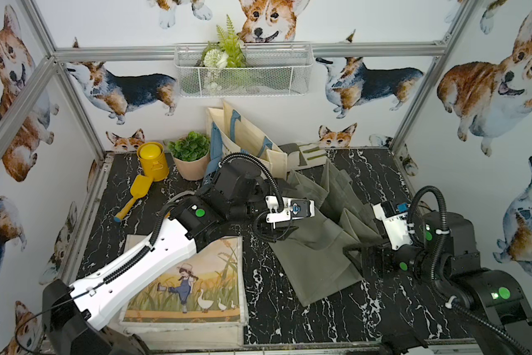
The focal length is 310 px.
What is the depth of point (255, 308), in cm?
85.8
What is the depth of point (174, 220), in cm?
50.0
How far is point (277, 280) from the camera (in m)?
0.905
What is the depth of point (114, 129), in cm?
118.6
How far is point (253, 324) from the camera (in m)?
0.827
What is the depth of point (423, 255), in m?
0.541
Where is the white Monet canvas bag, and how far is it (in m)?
(230, 333), 0.798 m
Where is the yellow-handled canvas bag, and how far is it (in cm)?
(209, 290), 85.0 cm
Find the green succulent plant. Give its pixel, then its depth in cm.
(194, 146), 105.0 cm
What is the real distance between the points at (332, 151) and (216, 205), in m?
0.833
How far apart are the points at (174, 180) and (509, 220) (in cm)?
99.3
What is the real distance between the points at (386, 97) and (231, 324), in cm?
91.2
